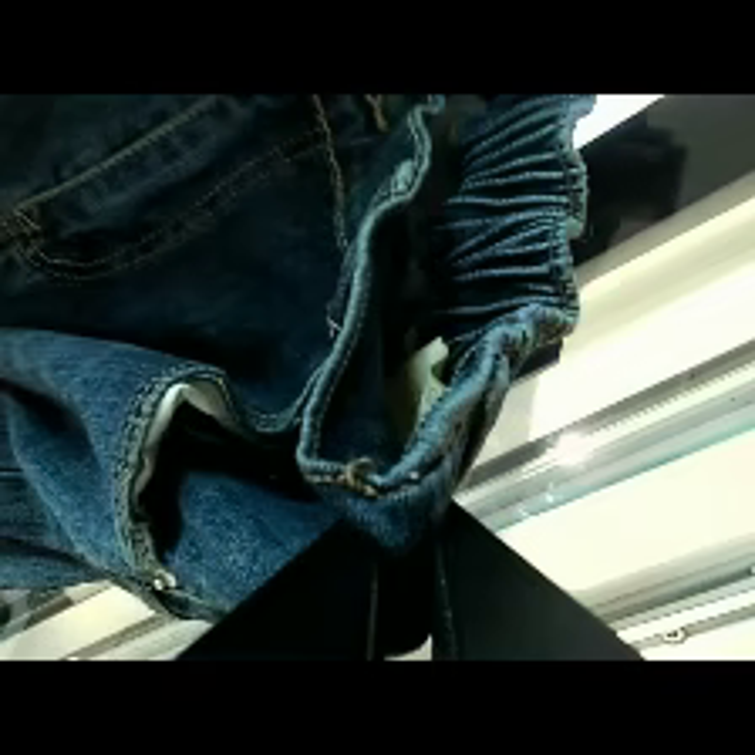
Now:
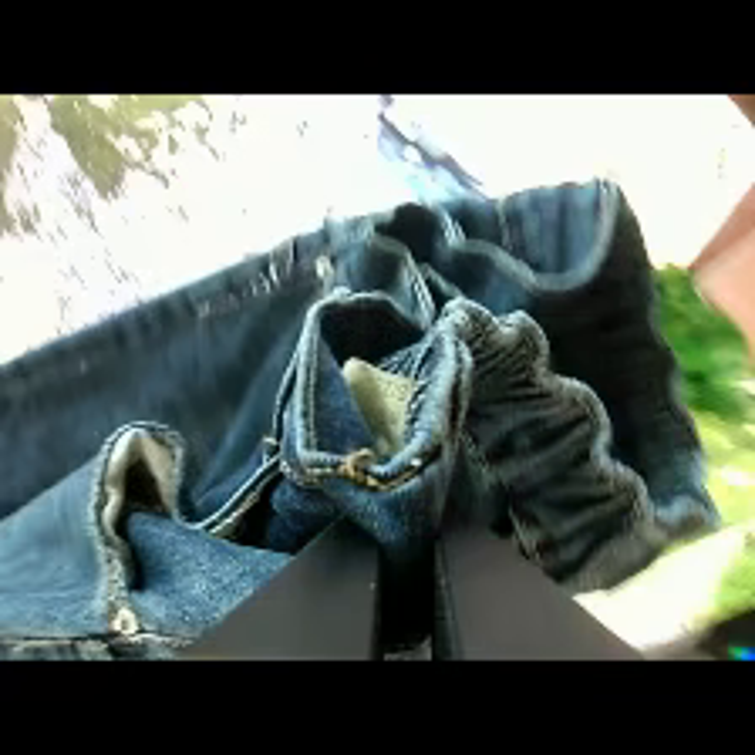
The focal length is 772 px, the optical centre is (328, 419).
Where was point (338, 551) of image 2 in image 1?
on the gripper
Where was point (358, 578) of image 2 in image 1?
on the gripper
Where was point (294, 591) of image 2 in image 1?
on the gripper
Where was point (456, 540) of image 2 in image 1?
on the gripper
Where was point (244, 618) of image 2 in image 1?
on the gripper
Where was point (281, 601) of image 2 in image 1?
on the gripper
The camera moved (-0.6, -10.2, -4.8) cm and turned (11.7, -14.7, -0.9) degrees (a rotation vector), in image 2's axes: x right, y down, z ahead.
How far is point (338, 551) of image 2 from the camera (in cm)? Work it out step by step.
In image 1: it moves with the camera, so can't triangulate
Depth by eye ≈ 13.0 cm
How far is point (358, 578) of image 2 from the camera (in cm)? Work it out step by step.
In image 1: it moves with the camera, so can't triangulate
Depth by eye ≈ 12.1 cm
